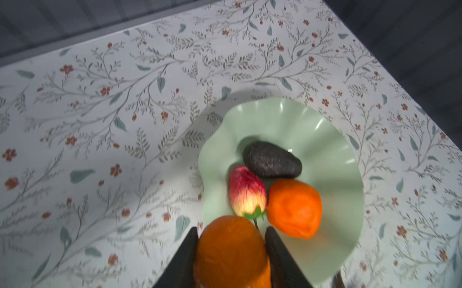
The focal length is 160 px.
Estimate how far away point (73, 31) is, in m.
0.315
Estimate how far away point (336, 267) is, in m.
0.187
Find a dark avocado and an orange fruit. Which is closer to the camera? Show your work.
Dark avocado: pixel (268, 160), depth ≈ 22.9 cm
Orange fruit: pixel (294, 207), depth ≈ 19.4 cm
Compare the depths: 19.4 < 22.9
Closer: orange fruit
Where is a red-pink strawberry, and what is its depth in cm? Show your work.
Pixel: (247, 191)
Edge pixels: (229, 192), (266, 192)
Span in the image = 266 − 229 = 37 px
Real span ≈ 5.0 cm
Distance from the camera = focal length × real span / span in the image = 160 × 5.0 / 37 = 21.6 cm
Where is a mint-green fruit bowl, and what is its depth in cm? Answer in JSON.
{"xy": [278, 121], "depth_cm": 26.8}
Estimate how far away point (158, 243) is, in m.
0.223
